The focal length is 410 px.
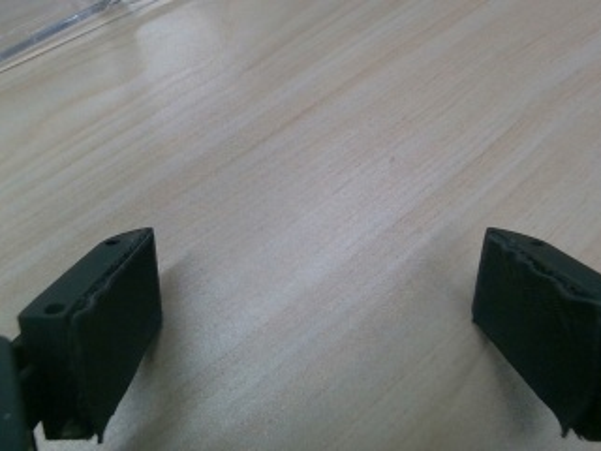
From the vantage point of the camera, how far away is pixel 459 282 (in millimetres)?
110

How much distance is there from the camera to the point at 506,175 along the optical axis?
0.126 m

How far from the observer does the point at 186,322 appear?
0.331 feet

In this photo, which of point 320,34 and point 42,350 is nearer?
point 42,350

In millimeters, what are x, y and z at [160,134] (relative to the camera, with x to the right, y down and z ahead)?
(-44, -29, 126)

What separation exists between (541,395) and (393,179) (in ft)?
0.222

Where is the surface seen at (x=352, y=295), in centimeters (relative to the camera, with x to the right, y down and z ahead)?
(1.3, 1.8, 10.7)

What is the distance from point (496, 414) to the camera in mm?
96

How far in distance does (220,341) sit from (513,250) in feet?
0.223

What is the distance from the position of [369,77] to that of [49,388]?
12.7 centimetres

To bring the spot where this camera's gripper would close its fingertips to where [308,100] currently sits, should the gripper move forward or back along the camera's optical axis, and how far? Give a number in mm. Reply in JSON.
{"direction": "forward", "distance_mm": 22}

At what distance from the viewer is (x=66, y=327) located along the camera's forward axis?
0.058m

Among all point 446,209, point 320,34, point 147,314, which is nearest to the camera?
point 147,314

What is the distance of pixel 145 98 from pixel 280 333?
0.290 ft

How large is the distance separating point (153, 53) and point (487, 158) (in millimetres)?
118

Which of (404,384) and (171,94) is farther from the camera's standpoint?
(171,94)

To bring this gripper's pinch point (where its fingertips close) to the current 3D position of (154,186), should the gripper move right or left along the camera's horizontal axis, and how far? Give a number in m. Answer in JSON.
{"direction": "left", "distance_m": 0.045}

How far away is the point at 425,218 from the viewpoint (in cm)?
11.8

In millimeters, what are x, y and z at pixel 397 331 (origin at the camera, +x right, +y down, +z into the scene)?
(24, 26, 103)

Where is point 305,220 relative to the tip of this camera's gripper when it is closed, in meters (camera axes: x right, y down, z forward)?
(-0.002, -0.009, 0.002)

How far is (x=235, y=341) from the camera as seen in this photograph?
10.0cm

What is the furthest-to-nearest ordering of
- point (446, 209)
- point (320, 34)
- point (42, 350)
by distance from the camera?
point (320, 34) > point (446, 209) > point (42, 350)

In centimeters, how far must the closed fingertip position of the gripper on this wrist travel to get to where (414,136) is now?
5.2

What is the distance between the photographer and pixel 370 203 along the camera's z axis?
0.119 metres

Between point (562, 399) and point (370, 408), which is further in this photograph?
point (370, 408)

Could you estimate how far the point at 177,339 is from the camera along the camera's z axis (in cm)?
9.9

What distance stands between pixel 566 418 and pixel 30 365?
0.085 metres
